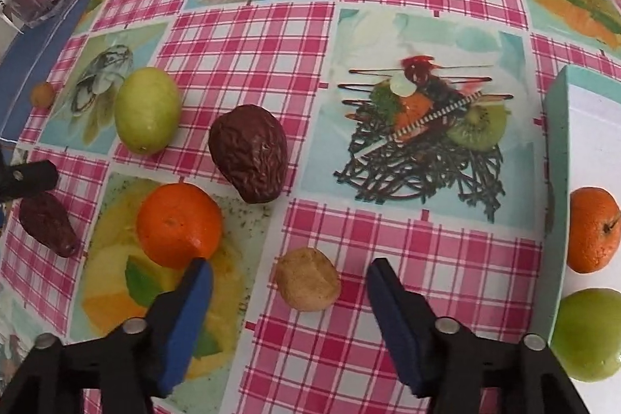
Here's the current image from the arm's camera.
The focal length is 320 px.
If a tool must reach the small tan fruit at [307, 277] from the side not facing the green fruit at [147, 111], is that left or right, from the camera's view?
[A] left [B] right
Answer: B
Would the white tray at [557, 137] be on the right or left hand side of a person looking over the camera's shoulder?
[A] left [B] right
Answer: B
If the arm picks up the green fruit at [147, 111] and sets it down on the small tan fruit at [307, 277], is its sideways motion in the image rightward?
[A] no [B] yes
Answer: B
